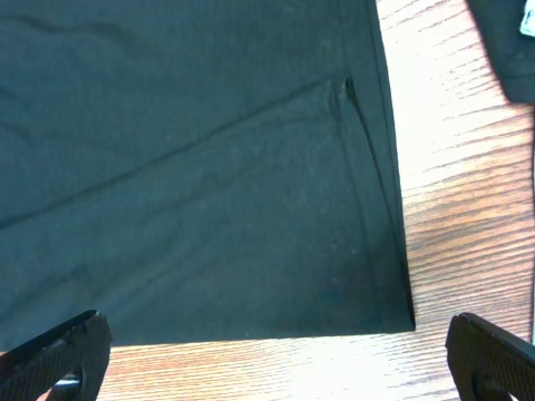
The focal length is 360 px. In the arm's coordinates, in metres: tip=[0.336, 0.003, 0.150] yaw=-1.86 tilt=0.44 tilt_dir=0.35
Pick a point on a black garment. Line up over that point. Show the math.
Black garment: at (512, 48)
Where the gripper would land: (343, 232)
Offset right in the image: about 0.096 m
Offset up in the image: about 0.113 m
Image right, in the arm's axes = (cos(yaw), sin(yaw)) = (cos(-1.86), sin(-1.86)) = (-0.285, -0.958)
Image up, in the arm's axes = (-sin(yaw), cos(yaw)) = (0.958, -0.285)
Move = offset right * image right + offset up * image up = 0.096 * (-0.285, -0.958) + 0.113 * (0.958, -0.285) = (0.081, -0.124) m
New position = tip + move = (0.336, 0.003) + (0.081, -0.124) = (0.417, -0.121) m
Length of the move = sqrt(0.081^2 + (-0.124)^2) = 0.148 m
Already lined up (within 0.02 m)? 0.148 >= 0.02, so no
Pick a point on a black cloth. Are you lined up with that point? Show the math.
Black cloth: at (163, 182)
Where the gripper would land: (343, 232)
Offset right in the image: about -0.142 m
Offset up in the image: about 0.033 m
Image right, in the arm's axes = (cos(yaw), sin(yaw)) = (cos(-1.86), sin(-1.86)) = (-0.285, -0.958)
Image up, in the arm's axes = (-sin(yaw), cos(yaw)) = (0.958, -0.285)
Move = offset right * image right + offset up * image up = -0.142 * (-0.285, -0.958) + 0.033 * (0.958, -0.285) = (0.072, 0.127) m
New position = tip + move = (0.336, 0.003) + (0.072, 0.127) = (0.408, 0.130) m
Length of the move = sqrt(0.072^2 + 0.127^2) = 0.146 m
Lined up (within 0.02 m)? 0.146 >= 0.02, so no
